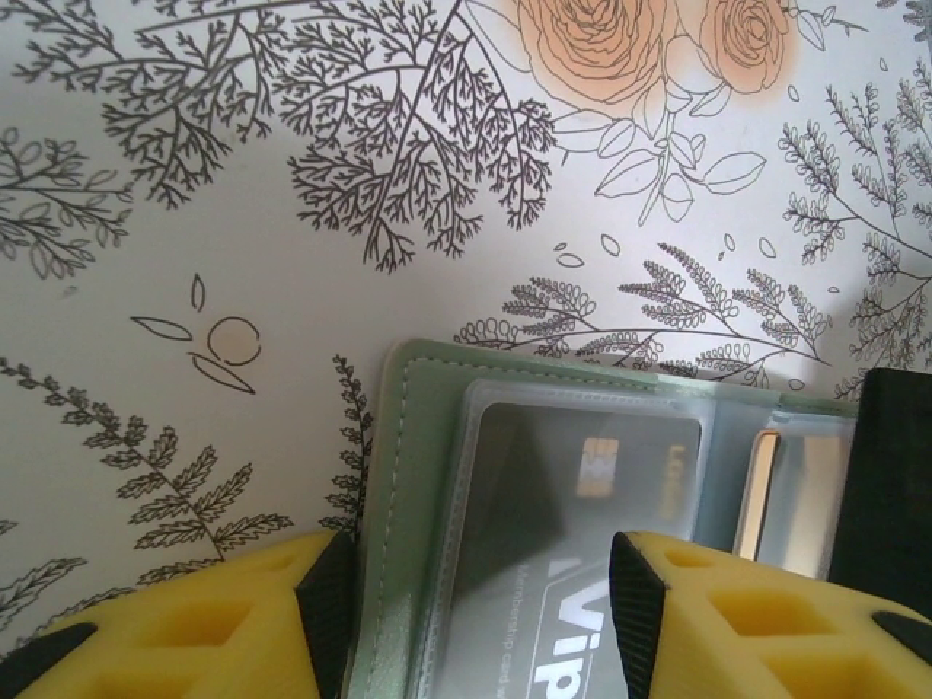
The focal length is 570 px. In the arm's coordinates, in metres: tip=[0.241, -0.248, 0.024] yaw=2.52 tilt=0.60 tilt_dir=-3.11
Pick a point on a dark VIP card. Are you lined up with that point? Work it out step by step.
Dark VIP card: at (564, 476)
Where the gripper would land if lowered straight down: (471, 549)
Offset right in the picture ≈ 0.018 m
Offset up in the picture ≈ 0.011 m
Picture right, in the arm's axes = (cos(yaw), sin(yaw)) = (cos(2.52), sin(2.52)) = (-0.813, 0.582)
Picture up, in the arm's axes = (-sin(yaw), cos(yaw)) = (-0.582, -0.813)
Move = offset right × picture right + offset up × picture up = 0.018 × (-0.813, 0.582) + 0.011 × (-0.582, -0.813) = (-0.021, 0.002) m
Goal = tip + move = (0.241, -0.248) + (-0.021, 0.002) = (0.220, -0.246) m
Distance to move = √((-0.021)² + 0.002²) = 0.021 m
Lined up (within 0.02 m)? 0.021 ≥ 0.02, so no
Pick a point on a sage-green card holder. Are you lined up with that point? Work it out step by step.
Sage-green card holder: at (428, 377)
Where the gripper would land if lowered straight down: (471, 549)
Offset right in the picture ≈ -0.006 m
Offset up in the picture ≈ 0.030 m
Picture right, in the arm's axes = (cos(yaw), sin(yaw)) = (cos(2.52), sin(2.52)) = (-0.813, 0.582)
Picture up, in the arm's axes = (-sin(yaw), cos(yaw)) = (-0.582, -0.813)
Move = offset right × picture right + offset up × picture up = -0.006 × (-0.813, 0.582) + 0.030 × (-0.582, -0.813) = (-0.013, -0.028) m
Goal = tip + move = (0.241, -0.248) + (-0.013, -0.028) = (0.228, -0.276) m
Distance to move = √((-0.013)² + (-0.028)²) = 0.031 m
Lined up (within 0.02 m)? 0.031 ≥ 0.02, so no
